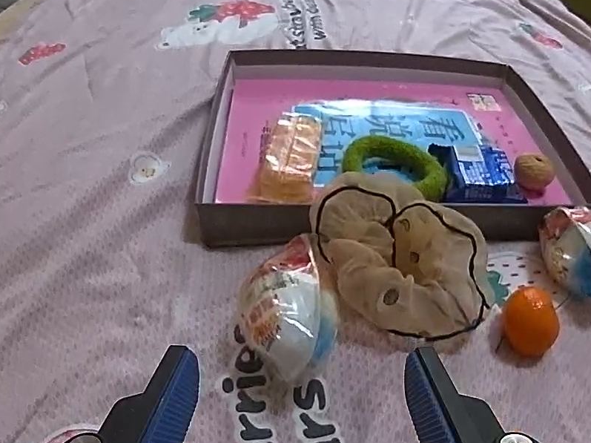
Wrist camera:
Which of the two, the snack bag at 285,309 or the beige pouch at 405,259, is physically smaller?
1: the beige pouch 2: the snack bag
2
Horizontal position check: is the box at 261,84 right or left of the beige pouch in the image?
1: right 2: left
2
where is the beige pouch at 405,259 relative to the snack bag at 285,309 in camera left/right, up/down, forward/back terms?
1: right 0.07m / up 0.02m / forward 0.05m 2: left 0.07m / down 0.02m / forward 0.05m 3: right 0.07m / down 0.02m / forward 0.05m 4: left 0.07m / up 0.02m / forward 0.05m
1
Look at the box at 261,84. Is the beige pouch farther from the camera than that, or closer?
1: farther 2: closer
2
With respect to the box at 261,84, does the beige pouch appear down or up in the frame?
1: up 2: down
2
